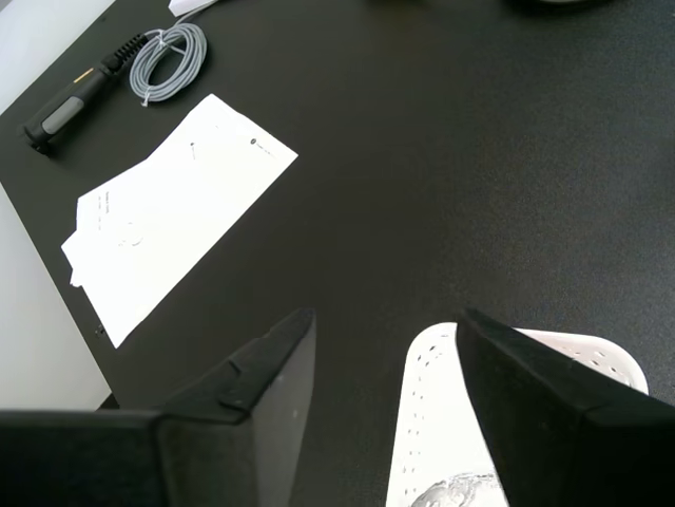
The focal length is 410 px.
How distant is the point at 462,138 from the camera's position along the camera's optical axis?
0.402 m

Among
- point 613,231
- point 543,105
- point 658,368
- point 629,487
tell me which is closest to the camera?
point 629,487

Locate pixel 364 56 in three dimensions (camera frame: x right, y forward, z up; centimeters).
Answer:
(2.0, 50.3, 24.3)

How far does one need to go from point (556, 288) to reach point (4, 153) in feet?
2.961

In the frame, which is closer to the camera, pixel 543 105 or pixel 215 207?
pixel 543 105

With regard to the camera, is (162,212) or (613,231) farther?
(162,212)

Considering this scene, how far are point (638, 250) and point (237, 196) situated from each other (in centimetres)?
39.0

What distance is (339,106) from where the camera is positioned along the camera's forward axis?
0.481 meters

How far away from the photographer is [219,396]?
0.060 m

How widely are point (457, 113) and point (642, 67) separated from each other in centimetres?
16.5

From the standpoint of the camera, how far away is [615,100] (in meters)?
0.362

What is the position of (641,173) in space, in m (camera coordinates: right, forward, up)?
(0.237, 0.328, 0.065)

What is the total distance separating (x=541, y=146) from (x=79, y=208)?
59.2 cm

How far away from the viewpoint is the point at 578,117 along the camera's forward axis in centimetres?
36.8

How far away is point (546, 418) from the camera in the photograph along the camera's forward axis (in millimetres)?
65

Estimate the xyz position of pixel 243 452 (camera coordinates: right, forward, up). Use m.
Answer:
(-0.014, 0.053, -0.026)

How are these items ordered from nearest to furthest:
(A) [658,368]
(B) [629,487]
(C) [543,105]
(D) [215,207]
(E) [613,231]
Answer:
(B) [629,487] < (A) [658,368] < (E) [613,231] < (C) [543,105] < (D) [215,207]

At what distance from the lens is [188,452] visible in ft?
0.127

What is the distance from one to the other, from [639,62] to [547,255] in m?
0.208

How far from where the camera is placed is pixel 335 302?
0.376 meters

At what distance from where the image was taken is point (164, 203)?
0.517 metres

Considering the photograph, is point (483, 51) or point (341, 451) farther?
point (483, 51)

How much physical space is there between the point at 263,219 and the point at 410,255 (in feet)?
0.568
